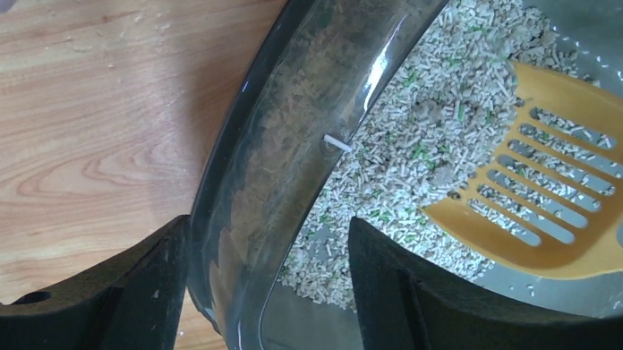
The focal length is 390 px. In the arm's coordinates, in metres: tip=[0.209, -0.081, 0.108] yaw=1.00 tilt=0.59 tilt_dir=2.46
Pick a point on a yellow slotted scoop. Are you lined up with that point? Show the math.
Yellow slotted scoop: pixel (604, 250)
Where the gripper would land: (269, 223)
Offset right in the image: about 0.158 m
Offset up in the image: about -0.021 m
Image right, in the arm's axes = (cos(yaw), sin(yaw)) = (cos(1.00), sin(1.00)) = (0.540, 0.841)
Image up, in the arm's axes = (-sin(yaw), cos(yaw)) = (-0.841, 0.540)
Move = offset right * image right + offset up * image up = 0.158 * (0.540, 0.841) + (-0.021) * (-0.841, 0.540) = (0.103, 0.122) m
Target = tip + move = (0.209, -0.081) + (0.103, 0.122) = (0.312, 0.041) m
Length of the move = sqrt(0.103^2 + 0.122^2) = 0.160 m
Lined up (within 0.02 m)? 0.160 >= 0.02, so no
